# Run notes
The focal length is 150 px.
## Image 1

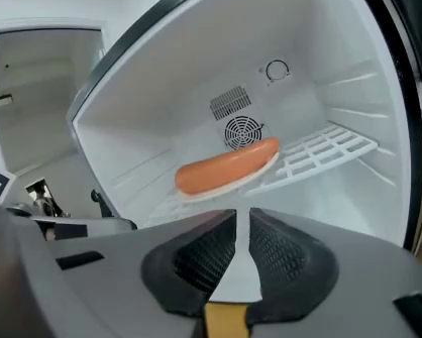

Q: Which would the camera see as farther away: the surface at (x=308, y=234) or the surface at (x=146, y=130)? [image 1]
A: surface at (x=146, y=130)
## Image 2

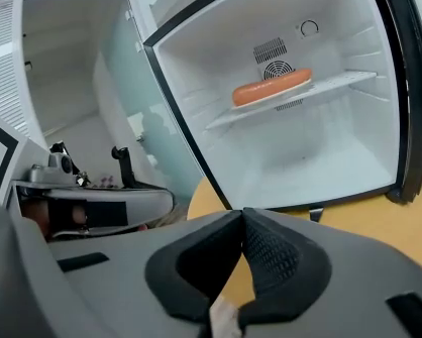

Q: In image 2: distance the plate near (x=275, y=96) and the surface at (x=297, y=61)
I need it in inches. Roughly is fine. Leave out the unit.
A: 7
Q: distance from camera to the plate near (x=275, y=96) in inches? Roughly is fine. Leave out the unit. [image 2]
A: 10
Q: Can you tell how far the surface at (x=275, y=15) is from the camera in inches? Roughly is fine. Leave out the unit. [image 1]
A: 4
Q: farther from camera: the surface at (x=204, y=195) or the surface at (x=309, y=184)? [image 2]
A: surface at (x=204, y=195)
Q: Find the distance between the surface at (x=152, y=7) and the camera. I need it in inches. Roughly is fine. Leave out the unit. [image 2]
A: 36
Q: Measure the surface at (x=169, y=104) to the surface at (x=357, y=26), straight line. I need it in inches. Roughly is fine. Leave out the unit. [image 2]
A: 16
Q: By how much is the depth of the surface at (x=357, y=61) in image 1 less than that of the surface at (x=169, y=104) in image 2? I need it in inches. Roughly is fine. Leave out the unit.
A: 9
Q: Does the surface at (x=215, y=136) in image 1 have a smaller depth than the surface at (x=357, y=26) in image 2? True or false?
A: false
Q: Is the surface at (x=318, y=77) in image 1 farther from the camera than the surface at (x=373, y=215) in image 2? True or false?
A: false
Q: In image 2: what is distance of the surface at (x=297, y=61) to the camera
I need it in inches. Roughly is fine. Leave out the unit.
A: 11
